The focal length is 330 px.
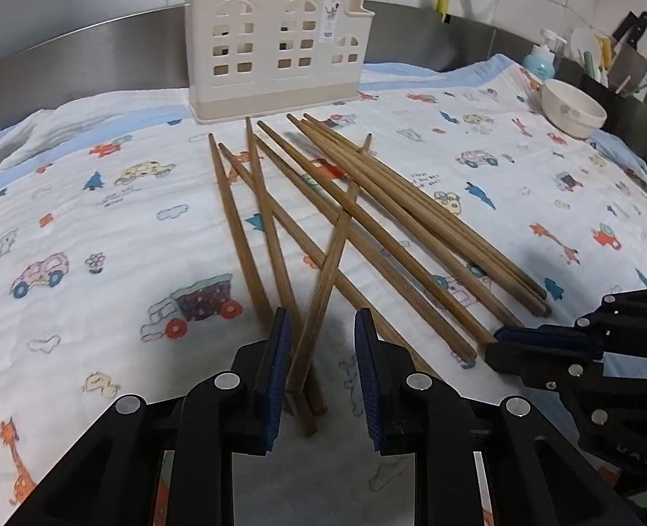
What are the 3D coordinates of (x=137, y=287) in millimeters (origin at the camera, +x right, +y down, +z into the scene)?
(-100, 15, 159)

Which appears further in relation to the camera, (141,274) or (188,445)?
(141,274)

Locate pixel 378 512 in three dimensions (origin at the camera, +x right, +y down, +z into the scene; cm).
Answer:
(2.1, 10.0, 10.3)

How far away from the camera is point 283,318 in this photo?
0.377ft

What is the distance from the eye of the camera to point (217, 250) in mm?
182

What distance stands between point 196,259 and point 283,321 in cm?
8.8

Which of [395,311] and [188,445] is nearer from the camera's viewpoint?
[188,445]

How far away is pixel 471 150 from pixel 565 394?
0.865 ft

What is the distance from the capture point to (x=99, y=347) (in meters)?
0.133

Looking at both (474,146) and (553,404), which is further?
(474,146)

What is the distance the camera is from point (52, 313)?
0.138 meters

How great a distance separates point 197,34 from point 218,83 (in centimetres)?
5.4

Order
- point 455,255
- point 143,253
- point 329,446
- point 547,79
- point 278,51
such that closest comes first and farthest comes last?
1. point 329,446
2. point 143,253
3. point 455,255
4. point 278,51
5. point 547,79

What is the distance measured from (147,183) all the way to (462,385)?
0.794ft

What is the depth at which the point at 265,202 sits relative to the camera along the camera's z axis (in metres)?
0.210

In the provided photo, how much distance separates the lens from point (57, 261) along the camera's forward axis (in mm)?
160

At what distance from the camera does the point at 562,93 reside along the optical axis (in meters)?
0.414

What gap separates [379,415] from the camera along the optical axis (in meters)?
0.075

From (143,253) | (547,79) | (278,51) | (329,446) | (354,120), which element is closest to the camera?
(329,446)

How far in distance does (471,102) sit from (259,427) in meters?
0.485

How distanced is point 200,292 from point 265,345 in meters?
0.076

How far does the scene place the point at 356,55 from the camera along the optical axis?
30.7cm

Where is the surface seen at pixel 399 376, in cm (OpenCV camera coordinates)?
(2.1, 3.2, 8.8)
